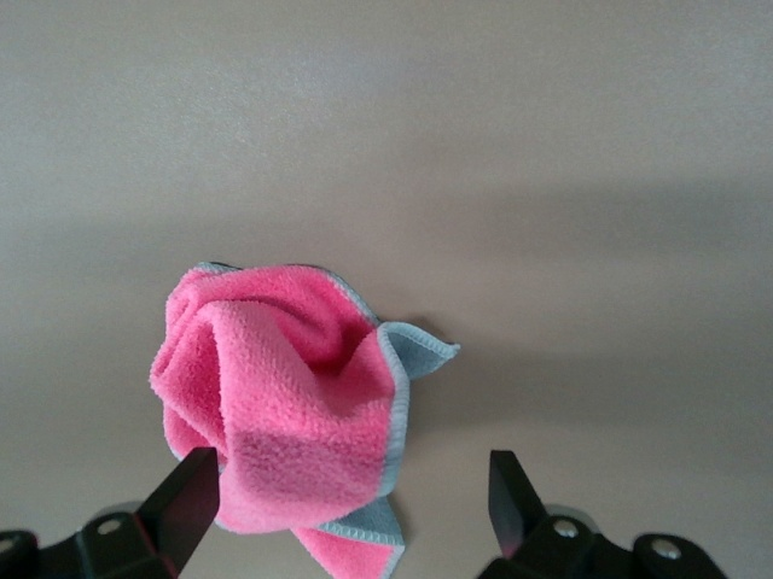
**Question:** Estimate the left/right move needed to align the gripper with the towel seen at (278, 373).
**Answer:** Left by 2.8 cm.

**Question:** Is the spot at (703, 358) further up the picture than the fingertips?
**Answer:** Yes.

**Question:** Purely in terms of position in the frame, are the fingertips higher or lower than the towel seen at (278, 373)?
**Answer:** Lower.

